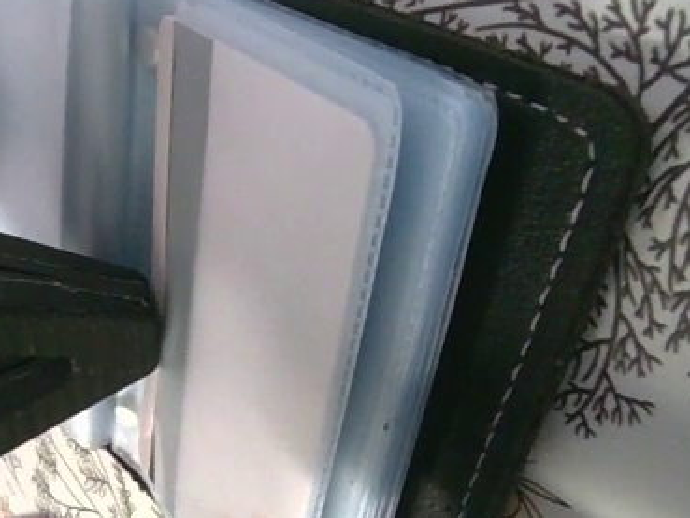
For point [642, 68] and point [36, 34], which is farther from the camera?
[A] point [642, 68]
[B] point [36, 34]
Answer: B
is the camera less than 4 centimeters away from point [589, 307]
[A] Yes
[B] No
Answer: B
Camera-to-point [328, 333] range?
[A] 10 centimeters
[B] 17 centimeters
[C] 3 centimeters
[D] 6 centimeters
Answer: A
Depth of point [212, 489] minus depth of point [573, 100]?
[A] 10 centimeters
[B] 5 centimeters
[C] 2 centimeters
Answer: B
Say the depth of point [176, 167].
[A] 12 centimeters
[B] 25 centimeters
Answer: A
